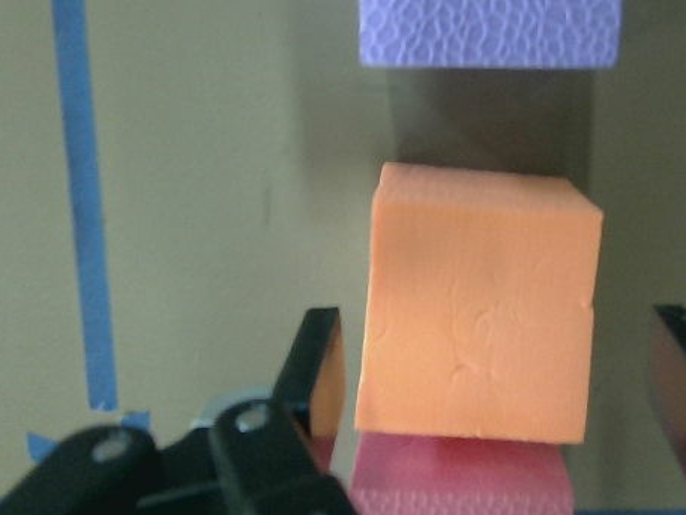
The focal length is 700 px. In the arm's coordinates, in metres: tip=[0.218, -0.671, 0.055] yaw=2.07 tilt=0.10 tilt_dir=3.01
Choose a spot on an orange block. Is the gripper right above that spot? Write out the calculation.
Orange block: pixel (478, 305)
Where the gripper would land: (486, 302)
Gap right in the image ≈ -0.003 m
Gap up in the image ≈ -0.001 m
Image right, in the arm's axes = (cos(yaw), sin(yaw)) = (cos(2.07), sin(2.07)) = (-0.479, 0.878)
Image up, in the arm's axes = (-sin(yaw), cos(yaw)) = (-0.878, -0.479)
Move = gap right × image right + gap up × image up = -0.003 × (-0.479, 0.878) + (-0.001) × (-0.878, -0.479) = (0.002, -0.002) m
Target = tip + move = (0.218, -0.671) + (0.002, -0.002) = (0.220, -0.673) m
Length of the move = √(0.002² + (-0.002)²) = 0.003 m
Lined up (within 0.02 m)? 0.003 < 0.02, so yes
